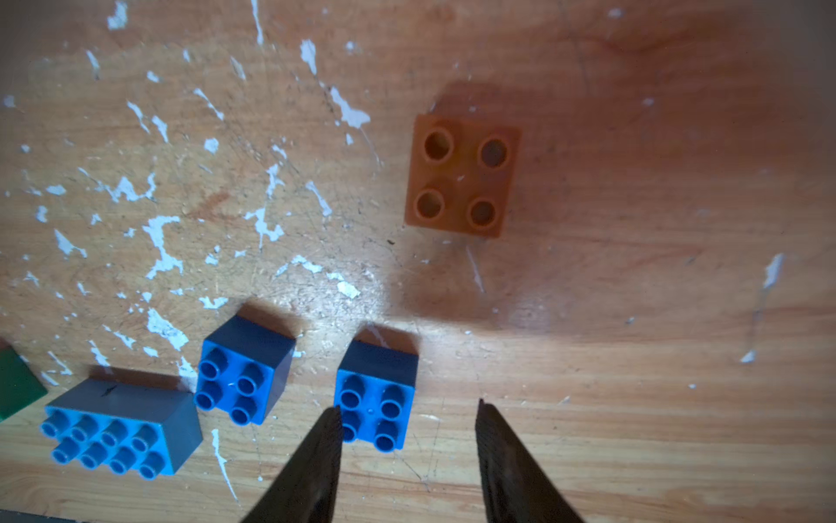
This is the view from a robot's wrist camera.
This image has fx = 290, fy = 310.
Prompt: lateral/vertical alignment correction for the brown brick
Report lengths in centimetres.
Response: right by 1.5, then up by 6.9

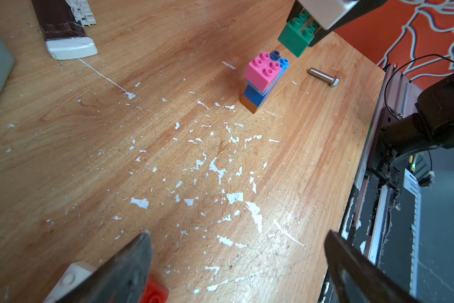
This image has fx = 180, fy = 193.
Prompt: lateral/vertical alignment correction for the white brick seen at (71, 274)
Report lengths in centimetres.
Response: left by 13.6, then down by 7.0

